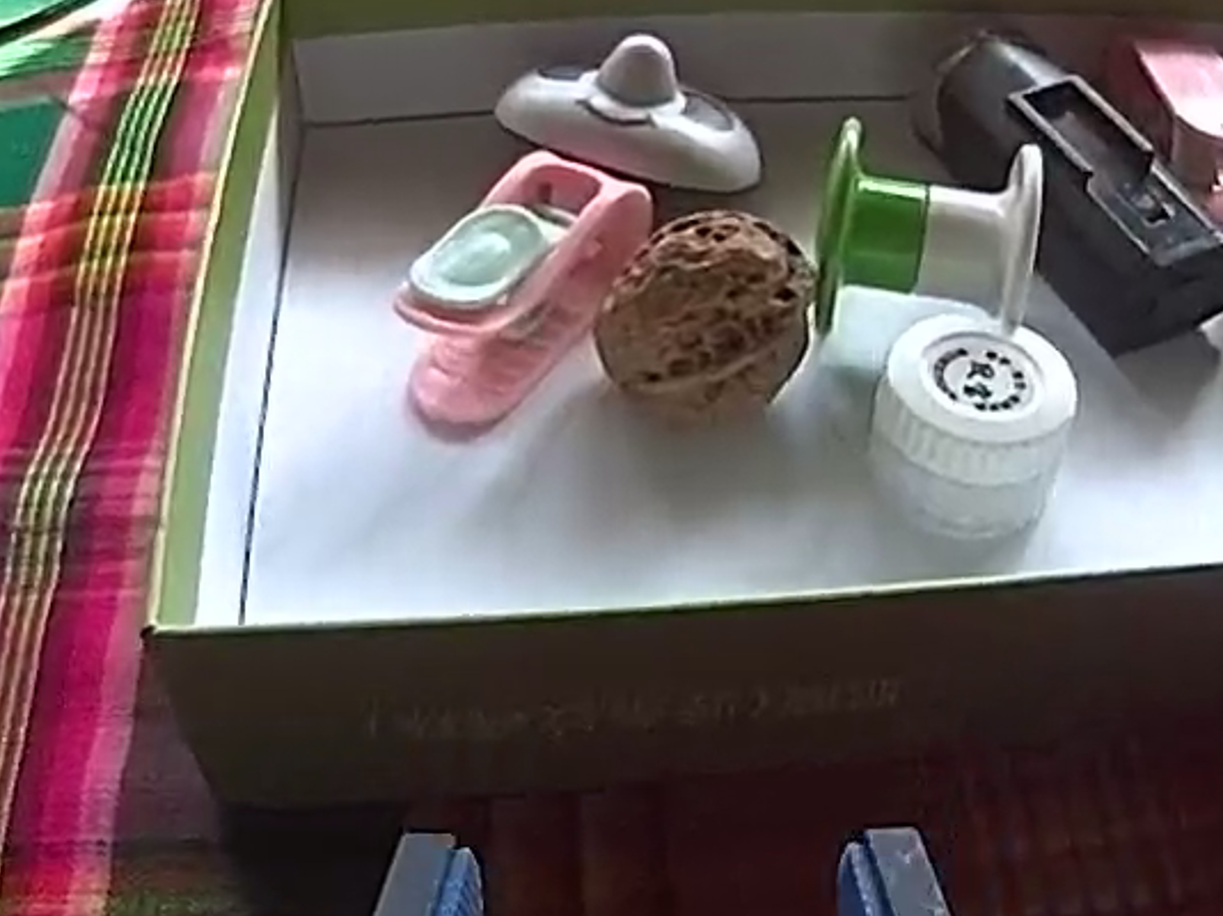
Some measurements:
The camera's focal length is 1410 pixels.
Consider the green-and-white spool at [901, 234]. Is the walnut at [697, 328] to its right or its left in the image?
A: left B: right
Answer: A
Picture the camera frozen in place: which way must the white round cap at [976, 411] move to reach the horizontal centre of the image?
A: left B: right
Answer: A
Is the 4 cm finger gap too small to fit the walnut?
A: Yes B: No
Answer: B
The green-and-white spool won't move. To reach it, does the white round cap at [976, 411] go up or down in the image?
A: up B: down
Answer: A
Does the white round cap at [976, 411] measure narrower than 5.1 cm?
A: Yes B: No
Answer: A
